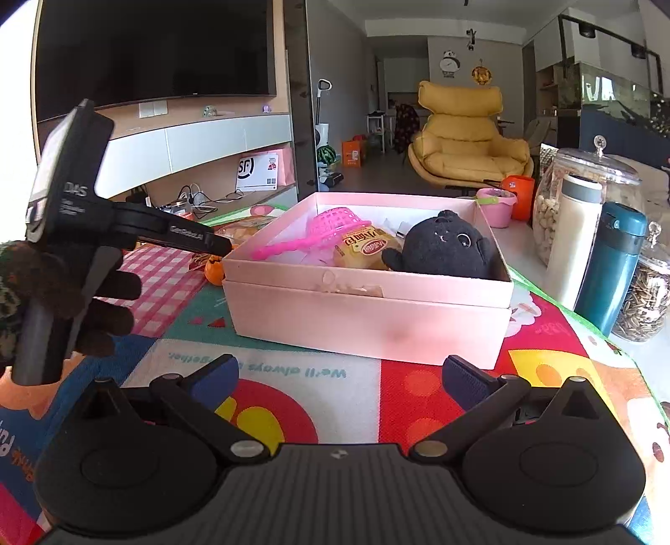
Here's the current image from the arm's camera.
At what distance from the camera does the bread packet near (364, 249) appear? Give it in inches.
11.6 in or so.
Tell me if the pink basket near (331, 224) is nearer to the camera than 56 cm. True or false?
true
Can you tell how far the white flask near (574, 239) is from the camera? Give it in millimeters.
The depth is 351 mm.
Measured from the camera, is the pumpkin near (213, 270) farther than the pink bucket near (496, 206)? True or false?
false
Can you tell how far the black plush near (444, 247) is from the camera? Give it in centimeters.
18.6 cm.
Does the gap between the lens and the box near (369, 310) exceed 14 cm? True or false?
true
